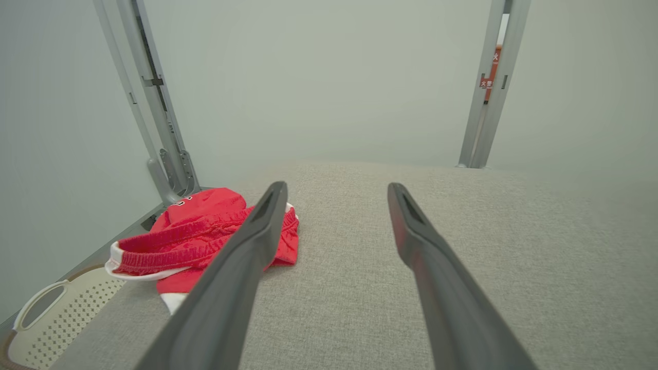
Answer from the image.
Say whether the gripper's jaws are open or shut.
The gripper's jaws are open.
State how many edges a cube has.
A cube has twelve edges.
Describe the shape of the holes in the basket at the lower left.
The holes are small and round.
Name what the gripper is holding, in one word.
Nothing
need distance the spot near (206, 236) to the spot at pixel (367, 119)
(in centimetres) Tell me briefly.
I get 58.8 cm.
